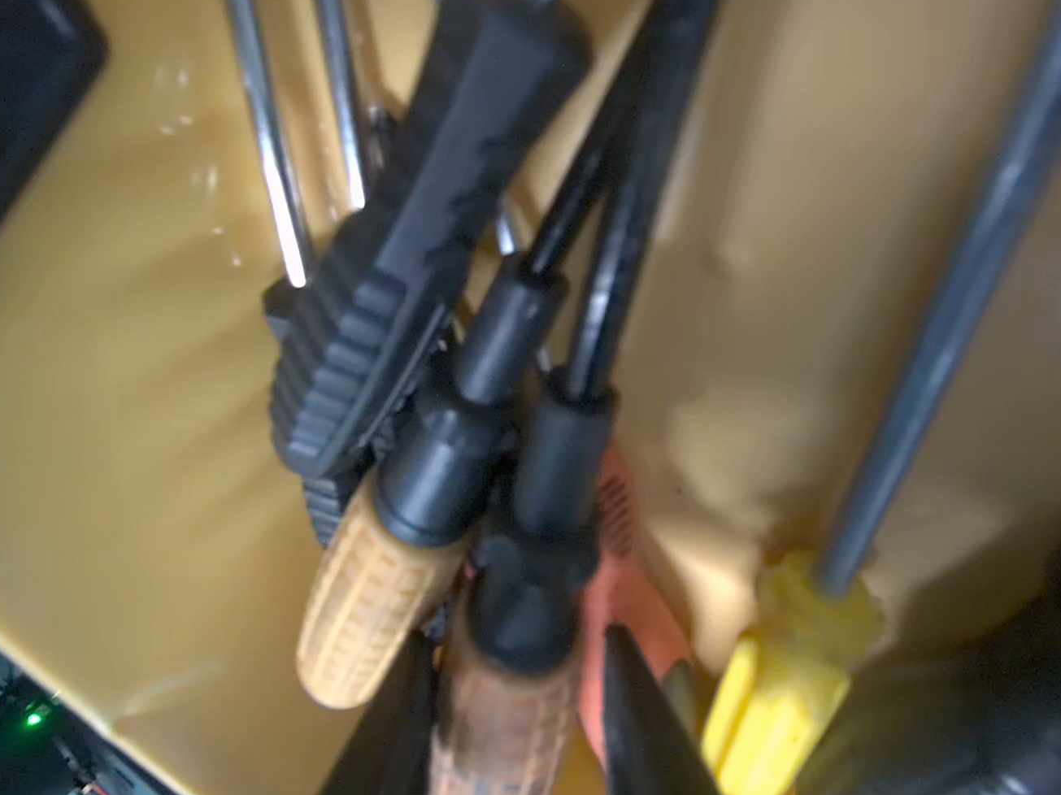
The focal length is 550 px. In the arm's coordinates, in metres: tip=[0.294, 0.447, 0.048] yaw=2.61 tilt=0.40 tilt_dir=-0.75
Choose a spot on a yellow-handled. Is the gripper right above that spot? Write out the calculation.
Yellow-handled: pixel (776, 710)
Going straight down, the gripper lands at: (499, 687)
Offset right in the image ≈ 0.044 m
Offset up in the image ≈ -0.001 m
Image right, in the arm's axes = (cos(yaw), sin(yaw)) = (cos(2.61), sin(2.61)) = (-0.862, 0.507)
Image up, in the arm's axes = (-sin(yaw), cos(yaw)) = (-0.507, -0.862)
Move = offset right × image right + offset up × image up = 0.044 × (-0.862, 0.507) + (-0.001) × (-0.507, -0.862) = (-0.037, 0.023) m
Target = tip + move = (0.294, 0.447) + (-0.037, 0.023) = (0.257, 0.470) m
Length of the move = √((-0.037)² + 0.023²) = 0.044 m
Lined up (within 0.02 m)? 0.044 ≥ 0.02, so no
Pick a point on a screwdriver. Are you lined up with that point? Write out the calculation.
Screwdriver: pixel (505, 744)
Going straight down, the gripper lands at: (499, 687)
Offset right in the image ≈ 0.006 m
Offset up in the image ≈ 0.004 m
Image right, in the arm's axes = (cos(yaw), sin(yaw)) = (cos(2.61), sin(2.61)) = (-0.862, 0.507)
Image up, in the arm's axes = (-sin(yaw), cos(yaw)) = (-0.507, -0.862)
Move = offset right × image right + offset up × image up = 0.006 × (-0.862, 0.507) + 0.004 × (-0.507, -0.862) = (-0.007, 0.000) m
Target = tip + move = (0.294, 0.447) + (-0.007, 0.000) = (0.287, 0.447) m
Length of the move = √((-0.007)² + 0.000²) = 0.007 m
Lined up (within 0.02 m)? 0.007 < 0.02, so yes
